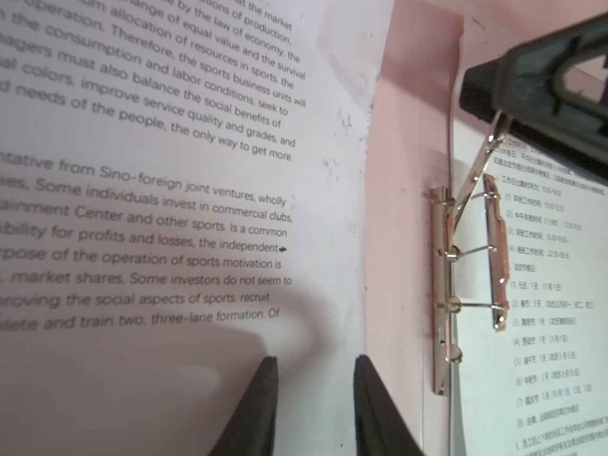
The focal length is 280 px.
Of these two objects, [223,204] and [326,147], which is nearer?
[223,204]

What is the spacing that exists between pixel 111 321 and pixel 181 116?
62 mm

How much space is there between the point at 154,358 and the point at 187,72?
0.09 metres

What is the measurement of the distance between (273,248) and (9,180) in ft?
0.24

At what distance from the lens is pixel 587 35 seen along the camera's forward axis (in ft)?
0.25

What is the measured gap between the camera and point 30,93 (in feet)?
0.25

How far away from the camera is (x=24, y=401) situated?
0.07m

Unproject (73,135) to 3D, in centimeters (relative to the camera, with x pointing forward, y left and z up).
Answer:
(7.9, 6.5, 2.5)

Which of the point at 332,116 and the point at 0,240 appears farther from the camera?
the point at 332,116

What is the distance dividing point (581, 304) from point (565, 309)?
2.1cm

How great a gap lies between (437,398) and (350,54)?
0.520 feet

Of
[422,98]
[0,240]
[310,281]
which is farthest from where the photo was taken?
[422,98]

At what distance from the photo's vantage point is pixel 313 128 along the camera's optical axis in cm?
11.4

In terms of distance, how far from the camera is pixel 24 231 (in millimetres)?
74

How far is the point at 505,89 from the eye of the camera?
0.09 metres

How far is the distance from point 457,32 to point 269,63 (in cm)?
13.6

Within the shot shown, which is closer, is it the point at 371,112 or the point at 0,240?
the point at 0,240

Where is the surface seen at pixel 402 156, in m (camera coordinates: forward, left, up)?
(0.137, -0.050, 0.034)

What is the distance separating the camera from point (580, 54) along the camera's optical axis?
78 mm

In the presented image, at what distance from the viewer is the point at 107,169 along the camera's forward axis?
0.270 feet

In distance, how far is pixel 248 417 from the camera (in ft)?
0.23

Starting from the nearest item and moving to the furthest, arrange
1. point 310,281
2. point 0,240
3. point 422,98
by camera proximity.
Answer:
point 0,240 → point 310,281 → point 422,98

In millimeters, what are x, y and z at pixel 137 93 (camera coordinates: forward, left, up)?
(87, 52, 40)
